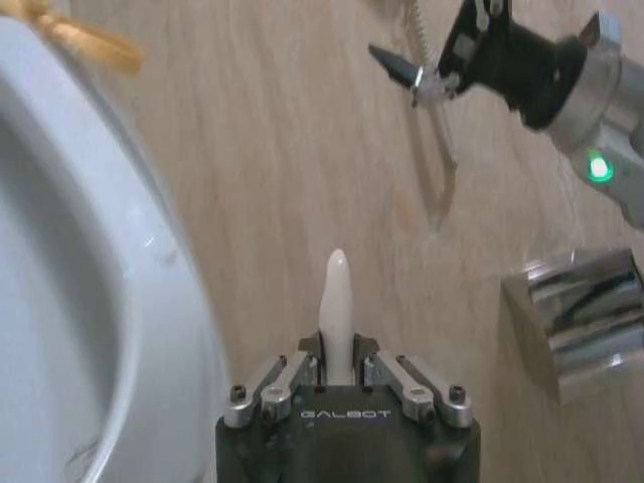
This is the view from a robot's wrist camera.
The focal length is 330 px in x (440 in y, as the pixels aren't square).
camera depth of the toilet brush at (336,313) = 18.6 cm
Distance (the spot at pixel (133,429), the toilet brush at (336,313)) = 13.8 cm
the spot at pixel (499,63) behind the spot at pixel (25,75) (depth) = 7.4 cm
